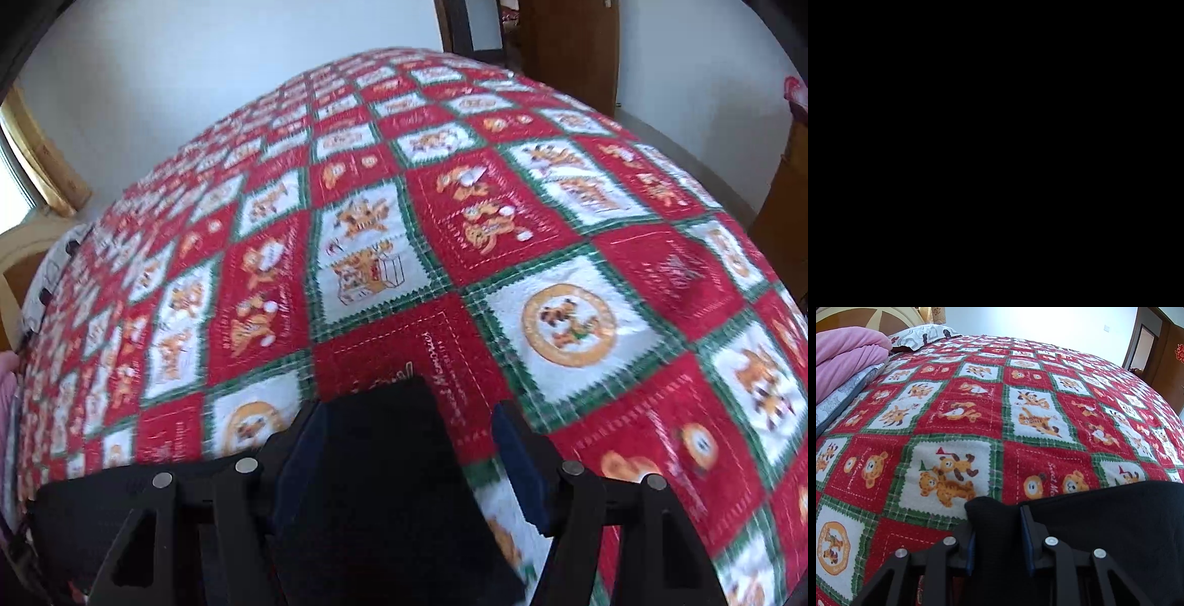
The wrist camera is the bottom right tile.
<question>Let me check the distance from point <919, 363> to point <970, 406>. Report lengths in cm.</question>
<answer>Looks like 29.3cm.</answer>
<question>Let me check the distance from point <989, 414> to point <1042, 347>. Report lengths in cm.</question>
<answer>Looks like 80.8cm.</answer>
<question>Let me check the distance from point <1046, 558> to point <948, 512>. Report lengths in cm.</question>
<answer>Looks like 7.1cm.</answer>
<question>Check the photo: how much farther is point <919, 363> than point <970, 406>? Report lengths in cm.</question>
<answer>Roughly 14.5cm.</answer>
<question>Checking: how far is point <1046, 558> from my camera right now? Report lengths in cm.</question>
<answer>Roughly 6.2cm from the viewpoint.</answer>
